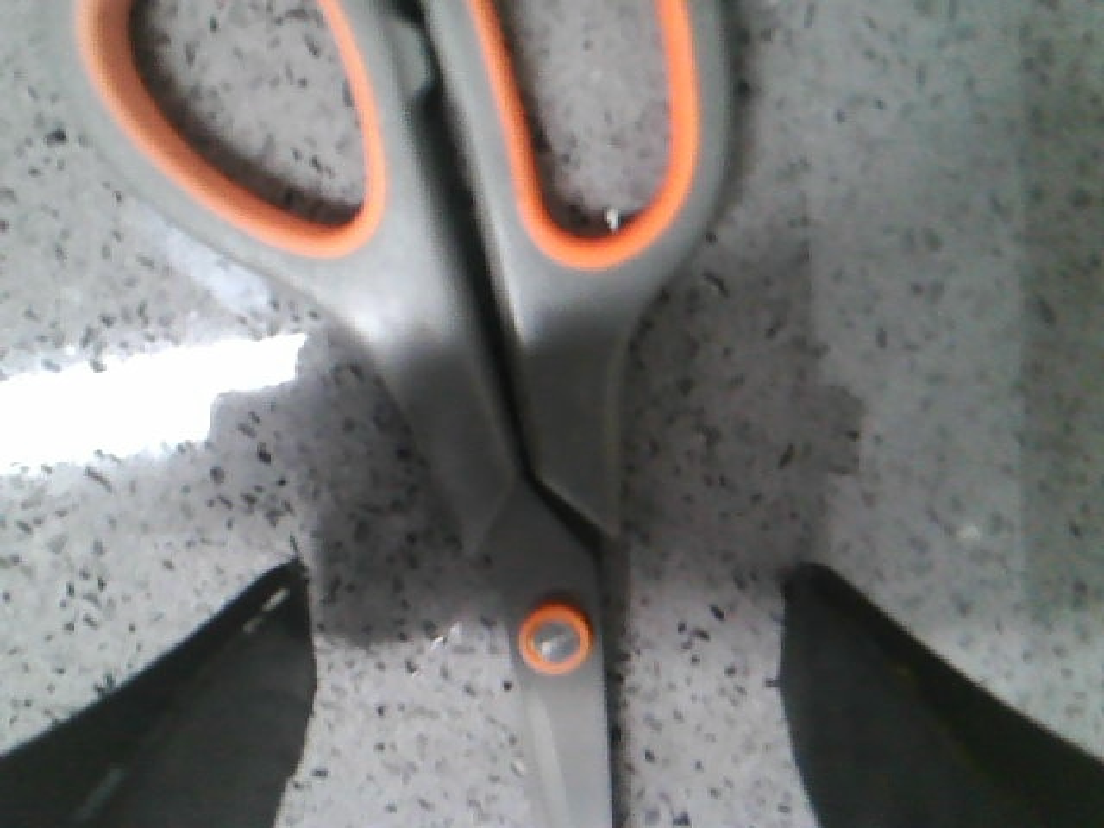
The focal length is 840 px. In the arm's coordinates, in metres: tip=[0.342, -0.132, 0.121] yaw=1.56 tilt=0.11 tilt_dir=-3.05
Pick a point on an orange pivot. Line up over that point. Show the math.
Orange pivot: pixel (556, 637)
Where the gripper would land: (563, 607)
Offset right in the picture ≈ -0.002 m
Offset up in the picture ≈ -0.005 m
Picture right, in the arm's axes = (cos(yaw), sin(yaw)) = (cos(1.56), sin(1.56)) = (0.011, 1.000)
Picture up, in the arm's axes = (-sin(yaw), cos(yaw)) = (-1.000, 0.011)
Move = offset right · picture right + offset up · picture up = -0.002 · (0.011, 1.000) + (-0.005) · (-1.000, 0.011) = (0.005, -0.002) m
New position = tip + move = (0.342, -0.132) + (0.005, -0.002) = (0.347, -0.134) m
Distance to move = √(0.005² + (-0.002)²) = 0.005 m
Lined up to begin with (within 0.02 m)? 0.005 < 0.02, so yes
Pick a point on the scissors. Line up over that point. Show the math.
Scissors: pixel (502, 345)
Where the gripper would land: (563, 607)
Offset right in the picture ≈ -0.007 m
Offset up in the picture ≈ 0.038 m
Picture right, in the arm's axes = (cos(yaw), sin(yaw)) = (cos(1.56), sin(1.56)) = (0.011, 1.000)
Picture up, in the arm's axes = (-sin(yaw), cos(yaw)) = (-1.000, 0.011)
Move = offset right · picture right + offset up · picture up = -0.007 · (0.011, 1.000) + 0.038 · (-1.000, 0.011) = (-0.038, -0.007) m
New position = tip + move = (0.342, -0.132) + (-0.038, -0.007) = (0.304, -0.139) m
Distance to move = √((-0.038)² + (-0.007)²) = 0.039 m
Lined up to begin with (within 0.02 m)? 0.039 ≥ 0.02, so no
